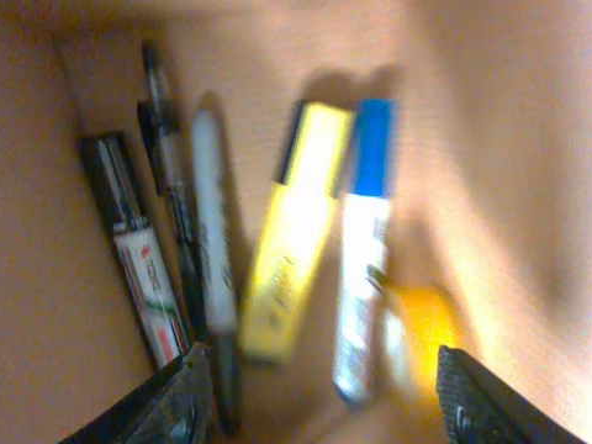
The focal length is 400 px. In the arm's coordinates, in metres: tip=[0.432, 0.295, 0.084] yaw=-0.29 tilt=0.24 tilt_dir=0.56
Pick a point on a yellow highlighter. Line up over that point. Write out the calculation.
Yellow highlighter: pixel (299, 216)
Going straight down, the gripper lands at: (299, 261)
Gap right in the image ≈ 0.000 m
Gap up in the image ≈ 0.020 m
Image right, in the arm's axes = (cos(yaw), sin(yaw)) = (cos(-0.29), sin(-0.29)) = (0.958, -0.286)
Image up, in the arm's axes = (-sin(yaw), cos(yaw)) = (0.286, 0.958)
Move = gap right · image right + gap up · image up = 0.000 · (0.958, -0.286) + 0.020 · (0.286, 0.958) = (0.006, 0.019) m
New position = tip + move = (0.432, 0.295) + (0.006, 0.019) = (0.438, 0.314) m
Length of the move = √(0.006² + 0.019²) = 0.01992 m
Already lined up (within 0.02 m)? 0.01992 < 0.02, so yes
